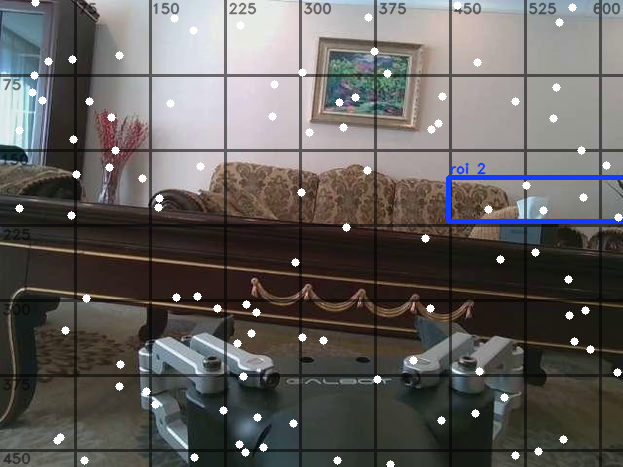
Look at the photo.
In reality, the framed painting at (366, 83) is 0.78 m wide.
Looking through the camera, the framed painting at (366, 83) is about 2.84 m away.
